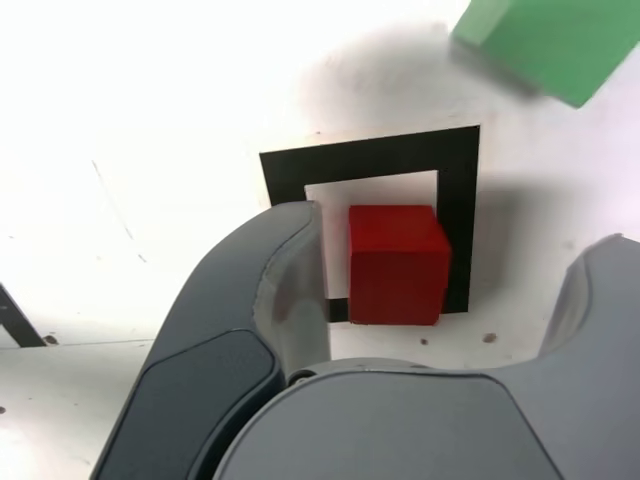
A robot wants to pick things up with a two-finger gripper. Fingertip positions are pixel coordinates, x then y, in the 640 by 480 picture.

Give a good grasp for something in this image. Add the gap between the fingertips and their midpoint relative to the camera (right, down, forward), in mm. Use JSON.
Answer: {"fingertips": [[324, 251], [453, 252]], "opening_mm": 62, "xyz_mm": [35, 6, 189]}

